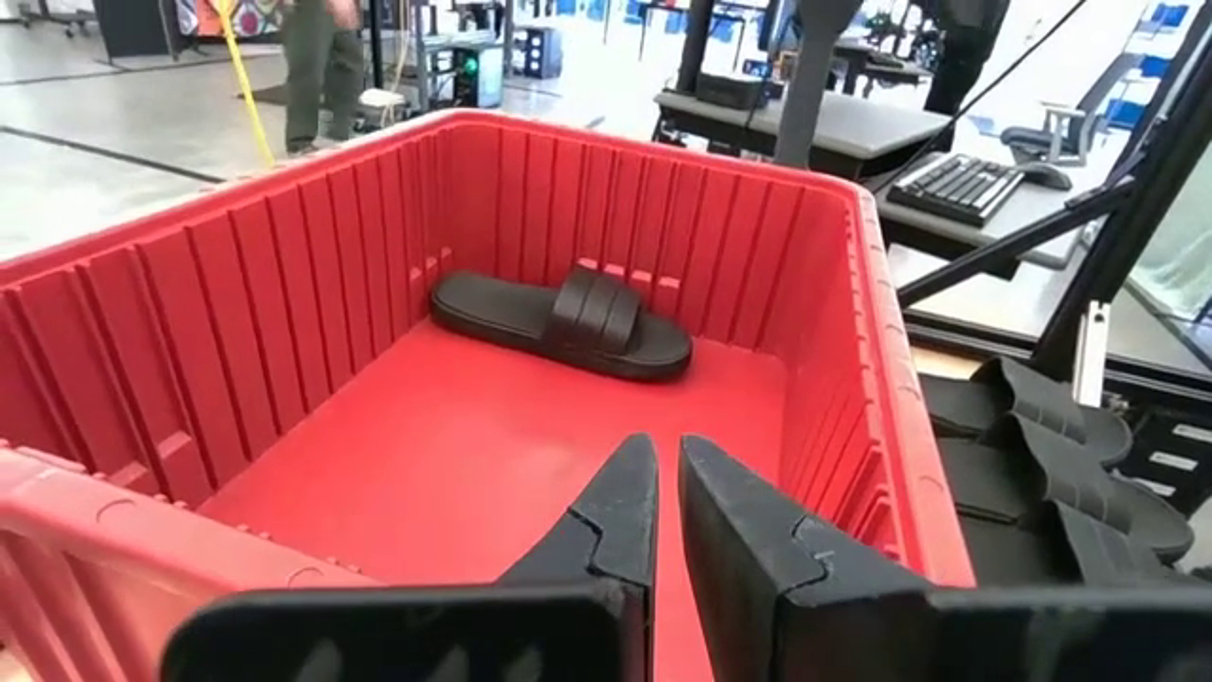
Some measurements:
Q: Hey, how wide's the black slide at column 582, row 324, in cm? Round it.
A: 11 centimeters
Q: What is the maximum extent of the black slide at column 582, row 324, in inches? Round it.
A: 11 inches
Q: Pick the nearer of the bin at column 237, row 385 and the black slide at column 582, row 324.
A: the bin
